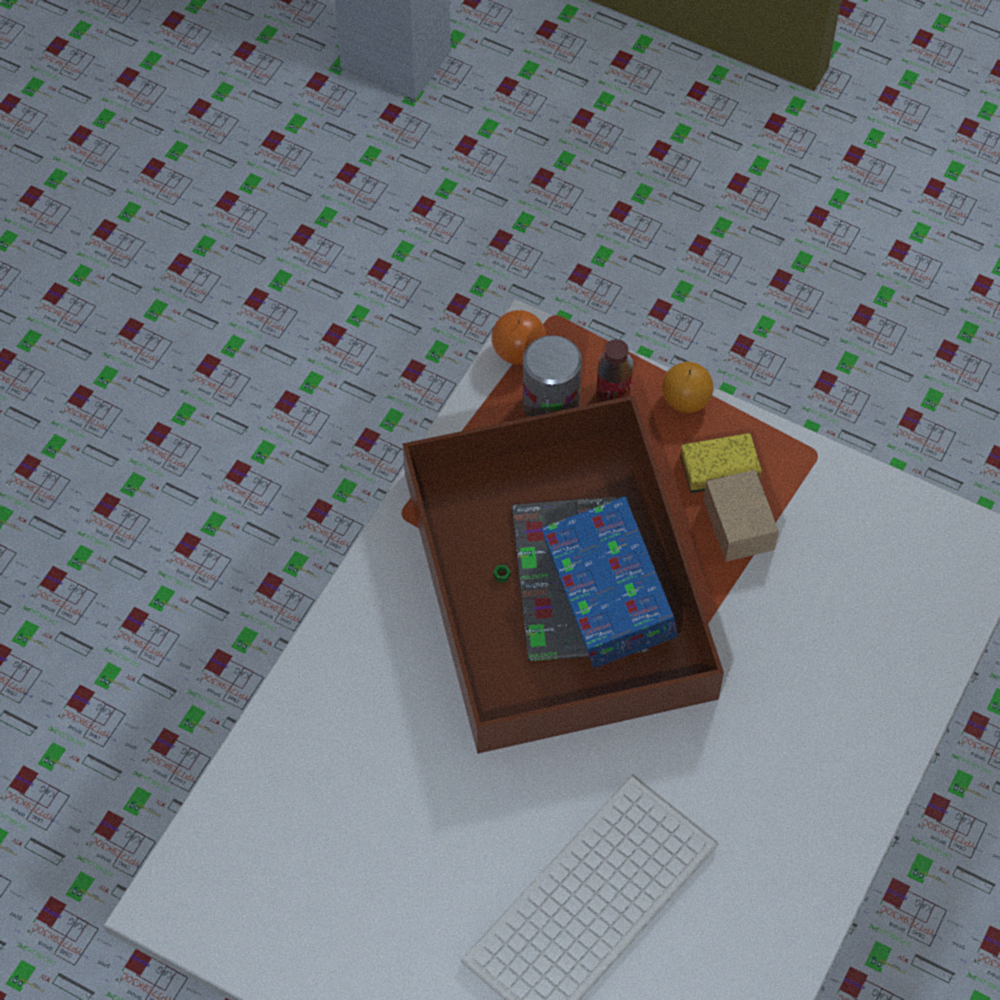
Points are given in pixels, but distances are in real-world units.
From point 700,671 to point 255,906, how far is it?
0.604 meters

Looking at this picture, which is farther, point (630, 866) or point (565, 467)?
point (565, 467)

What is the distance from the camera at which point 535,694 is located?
277.0 cm

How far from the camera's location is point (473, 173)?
430.9 cm

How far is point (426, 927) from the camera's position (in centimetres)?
262.6

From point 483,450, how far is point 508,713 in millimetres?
358

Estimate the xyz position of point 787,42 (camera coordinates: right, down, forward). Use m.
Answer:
(0.543, -0.865, 4.333)

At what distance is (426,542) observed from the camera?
281.8 cm

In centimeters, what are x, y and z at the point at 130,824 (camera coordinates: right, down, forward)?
(-58.9, 51.7, 365.2)

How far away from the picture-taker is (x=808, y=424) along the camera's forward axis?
4.029 metres

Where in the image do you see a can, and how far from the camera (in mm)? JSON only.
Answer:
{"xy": [551, 376], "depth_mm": 2872}

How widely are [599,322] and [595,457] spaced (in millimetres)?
1231

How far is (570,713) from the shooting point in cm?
269.9

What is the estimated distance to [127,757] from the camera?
371.1cm

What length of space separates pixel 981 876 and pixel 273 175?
182.6 cm

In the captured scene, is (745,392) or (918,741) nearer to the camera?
(918,741)

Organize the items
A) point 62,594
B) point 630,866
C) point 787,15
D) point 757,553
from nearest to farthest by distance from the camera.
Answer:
point 630,866 → point 757,553 → point 62,594 → point 787,15

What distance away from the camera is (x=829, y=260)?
13.804ft

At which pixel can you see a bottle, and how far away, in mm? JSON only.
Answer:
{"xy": [614, 372], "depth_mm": 2905}
